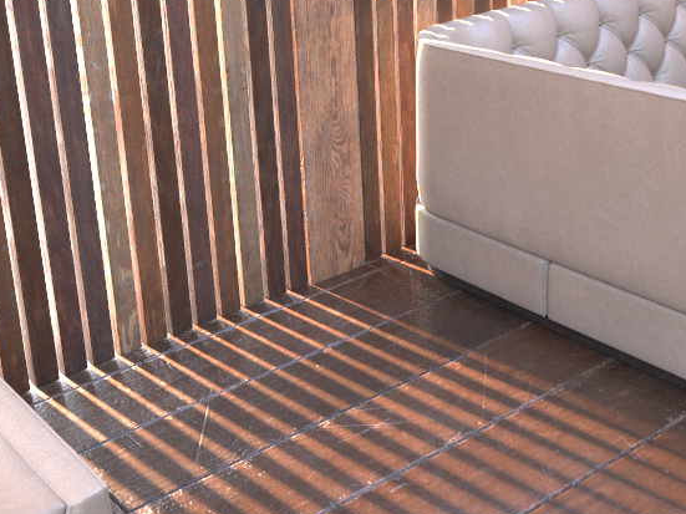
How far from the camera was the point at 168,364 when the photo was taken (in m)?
3.48

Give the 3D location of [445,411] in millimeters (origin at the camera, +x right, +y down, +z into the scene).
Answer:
(285, 429, 3178)

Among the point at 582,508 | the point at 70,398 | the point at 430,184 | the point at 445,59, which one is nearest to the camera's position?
the point at 582,508

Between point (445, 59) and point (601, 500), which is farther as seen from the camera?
point (445, 59)

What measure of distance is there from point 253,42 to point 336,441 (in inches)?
50.6

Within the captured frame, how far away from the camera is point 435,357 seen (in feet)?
11.3

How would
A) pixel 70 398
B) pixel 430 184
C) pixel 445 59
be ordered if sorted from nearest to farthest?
pixel 70 398
pixel 445 59
pixel 430 184

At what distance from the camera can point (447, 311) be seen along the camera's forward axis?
3724 millimetres

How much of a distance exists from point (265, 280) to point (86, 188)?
808 mm

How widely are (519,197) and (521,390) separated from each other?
0.60 m

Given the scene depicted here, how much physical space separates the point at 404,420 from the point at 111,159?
3.78 ft

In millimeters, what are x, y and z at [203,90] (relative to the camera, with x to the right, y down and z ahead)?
(-439, -525, 3426)

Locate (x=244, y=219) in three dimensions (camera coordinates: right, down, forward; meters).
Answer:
(-0.33, -0.13, 3.68)

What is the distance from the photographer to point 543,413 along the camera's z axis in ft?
10.3

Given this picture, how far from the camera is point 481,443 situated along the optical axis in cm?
303

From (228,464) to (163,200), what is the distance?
90 cm

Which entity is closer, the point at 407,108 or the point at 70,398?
the point at 70,398

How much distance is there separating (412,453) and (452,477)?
142 mm

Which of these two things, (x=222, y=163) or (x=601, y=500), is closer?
(x=601, y=500)

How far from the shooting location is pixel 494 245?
3.62 metres

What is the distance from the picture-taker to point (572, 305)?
343cm

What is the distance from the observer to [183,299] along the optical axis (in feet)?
11.9

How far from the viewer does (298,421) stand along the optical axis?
316cm
